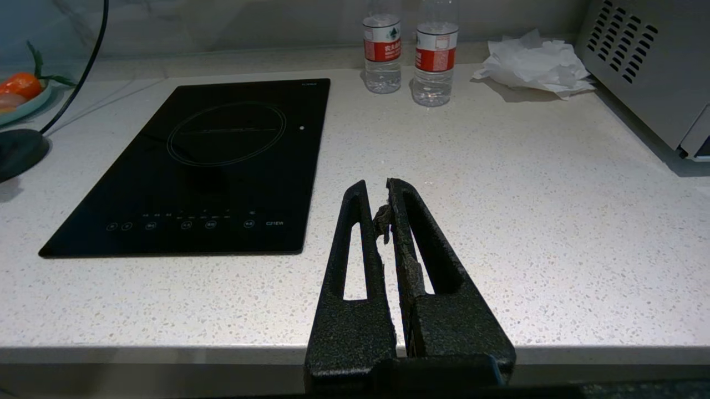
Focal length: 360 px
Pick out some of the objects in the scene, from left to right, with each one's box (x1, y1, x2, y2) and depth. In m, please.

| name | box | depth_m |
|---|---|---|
| light blue plate | [0, 85, 52, 125] | 0.662 |
| red tomato | [0, 73, 43, 100] | 0.689 |
| black induction cooktop | [39, 79, 329, 257] | 0.513 |
| clear plastic water bottle | [363, 0, 401, 94] | 0.593 |
| clear plastic water bottle | [412, 0, 459, 107] | 0.536 |
| crumpled white paper | [473, 29, 594, 99] | 0.642 |
| gray microwave oven | [575, 0, 710, 161] | 0.482 |

